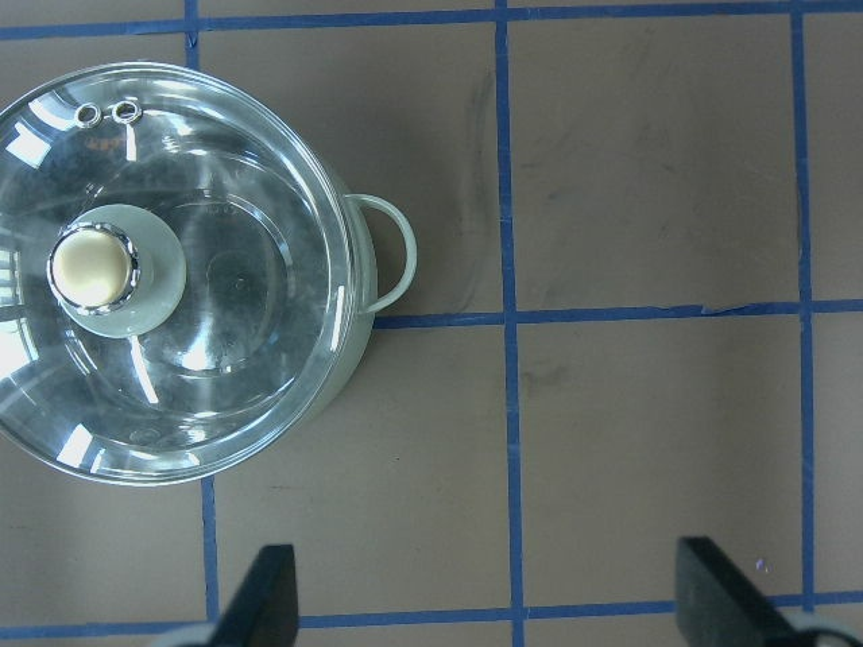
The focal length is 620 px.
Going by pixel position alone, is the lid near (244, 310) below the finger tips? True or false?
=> False
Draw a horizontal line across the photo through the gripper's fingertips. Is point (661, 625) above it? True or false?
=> False
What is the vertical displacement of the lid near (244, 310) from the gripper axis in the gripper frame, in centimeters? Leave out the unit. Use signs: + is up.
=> 4.1
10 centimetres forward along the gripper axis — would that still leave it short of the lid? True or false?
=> True
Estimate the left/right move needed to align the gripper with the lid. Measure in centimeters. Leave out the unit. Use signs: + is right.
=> -14.9
